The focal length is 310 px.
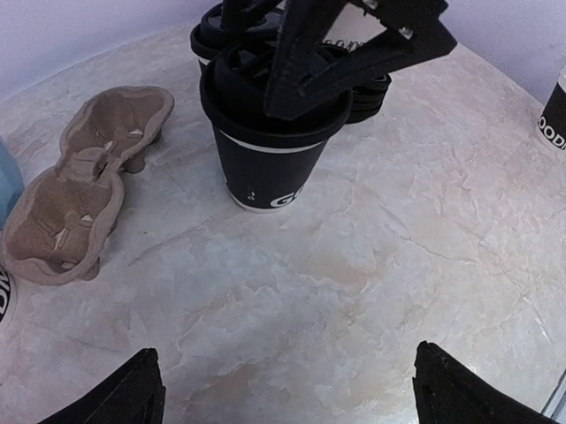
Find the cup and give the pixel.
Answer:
[266, 155]

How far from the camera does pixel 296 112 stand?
5.30 inches

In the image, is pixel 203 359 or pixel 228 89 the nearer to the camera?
pixel 228 89

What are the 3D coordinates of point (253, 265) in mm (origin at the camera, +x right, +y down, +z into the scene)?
(-22, 39, 226)

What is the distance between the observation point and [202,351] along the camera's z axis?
0.617 feet

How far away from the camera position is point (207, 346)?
0.625ft

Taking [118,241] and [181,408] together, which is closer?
[181,408]

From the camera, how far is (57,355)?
171 mm

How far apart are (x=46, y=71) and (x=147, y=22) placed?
20.2 cm

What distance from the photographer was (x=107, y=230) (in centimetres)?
18.6

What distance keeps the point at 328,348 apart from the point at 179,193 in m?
0.17

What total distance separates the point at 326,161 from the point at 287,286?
12.9 centimetres

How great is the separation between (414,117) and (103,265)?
14.20 inches

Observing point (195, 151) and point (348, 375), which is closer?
point (348, 375)

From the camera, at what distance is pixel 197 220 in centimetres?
24.5

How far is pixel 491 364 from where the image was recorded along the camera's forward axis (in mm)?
186

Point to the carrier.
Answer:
(85, 185)

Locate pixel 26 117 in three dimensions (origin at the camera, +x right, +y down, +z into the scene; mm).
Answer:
(-362, -133, 319)

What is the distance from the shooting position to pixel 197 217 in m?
0.25
